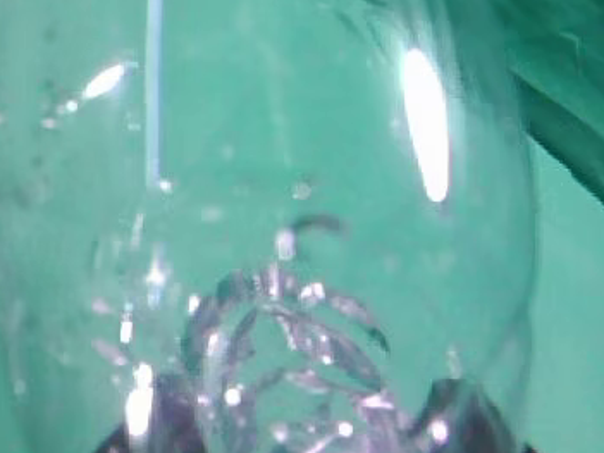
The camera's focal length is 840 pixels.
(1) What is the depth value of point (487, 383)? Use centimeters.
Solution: 37.1
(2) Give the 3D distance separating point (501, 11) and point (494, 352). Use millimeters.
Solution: 186
